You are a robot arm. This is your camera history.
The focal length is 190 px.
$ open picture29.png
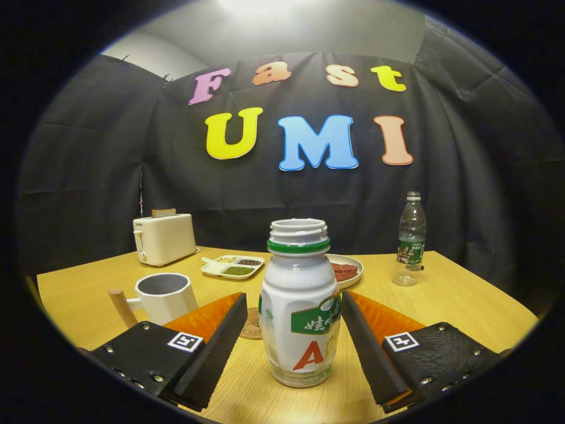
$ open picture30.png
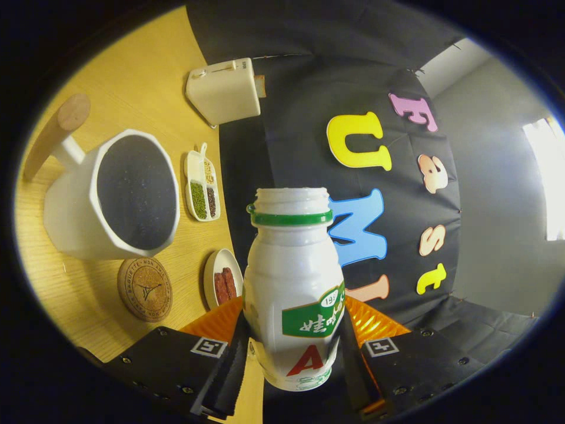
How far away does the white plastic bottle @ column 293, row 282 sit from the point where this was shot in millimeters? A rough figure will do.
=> About 83 mm.
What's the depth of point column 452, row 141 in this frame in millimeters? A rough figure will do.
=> The camera is 881 mm from point column 452, row 141.
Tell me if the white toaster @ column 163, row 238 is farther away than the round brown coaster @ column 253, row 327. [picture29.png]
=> Yes.
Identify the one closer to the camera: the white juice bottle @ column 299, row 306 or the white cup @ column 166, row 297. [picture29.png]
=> The white juice bottle is nearer the lens.
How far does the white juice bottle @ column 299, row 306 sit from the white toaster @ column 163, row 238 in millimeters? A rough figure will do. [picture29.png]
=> That's roughly 586 mm.
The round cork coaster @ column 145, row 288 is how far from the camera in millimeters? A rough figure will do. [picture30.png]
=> The round cork coaster @ column 145, row 288 sits about 159 mm away.
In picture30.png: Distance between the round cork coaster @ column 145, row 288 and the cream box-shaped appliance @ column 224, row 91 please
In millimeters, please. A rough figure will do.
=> Just about 464 mm.
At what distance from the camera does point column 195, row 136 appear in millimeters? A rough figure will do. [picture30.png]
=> I'd estimate 434 mm.
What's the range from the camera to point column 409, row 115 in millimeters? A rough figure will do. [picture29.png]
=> Depth: 668 mm.
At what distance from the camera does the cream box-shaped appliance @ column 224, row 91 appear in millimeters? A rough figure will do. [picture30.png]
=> About 356 mm from the camera.
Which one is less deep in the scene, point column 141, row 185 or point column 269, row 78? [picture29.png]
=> That's point column 269, row 78.
